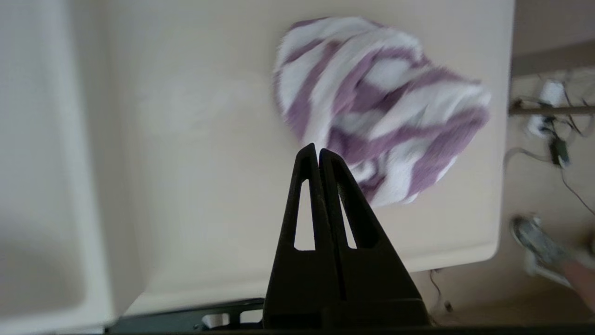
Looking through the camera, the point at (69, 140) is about 202 millimetres away.
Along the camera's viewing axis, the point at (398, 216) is 316 millimetres out.
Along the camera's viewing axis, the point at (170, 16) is 256 millimetres out.
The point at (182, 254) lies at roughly 283 millimetres from the camera.
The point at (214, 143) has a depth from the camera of 274 millimetres.
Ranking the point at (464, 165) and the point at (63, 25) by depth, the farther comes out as the point at (464, 165).
